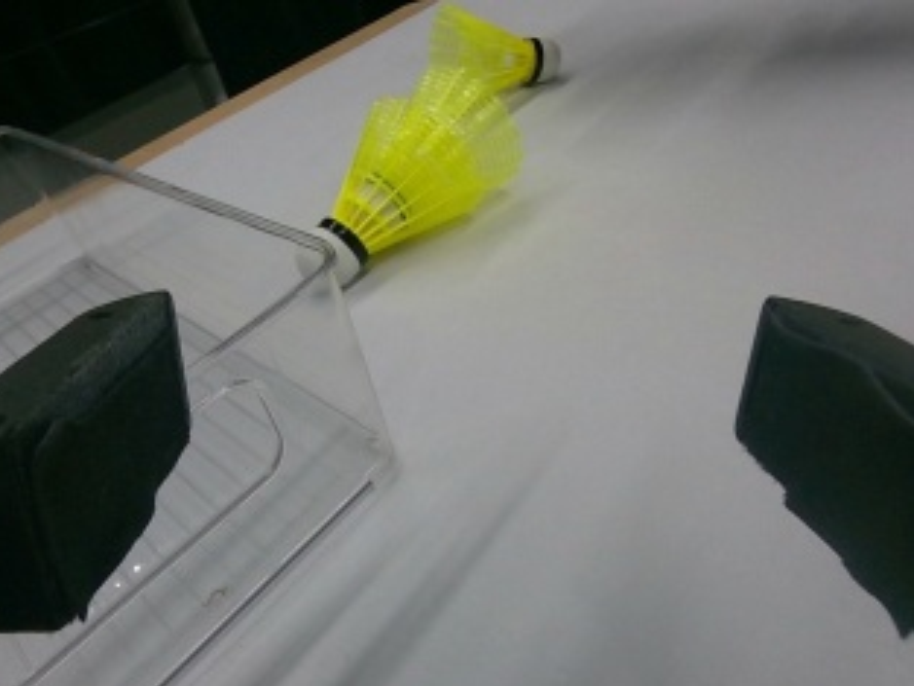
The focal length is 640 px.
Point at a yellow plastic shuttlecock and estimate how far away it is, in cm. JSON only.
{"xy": [515, 62], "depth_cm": 38.8}
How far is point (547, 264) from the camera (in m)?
0.265
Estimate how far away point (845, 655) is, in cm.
13.6
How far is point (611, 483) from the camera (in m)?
0.180
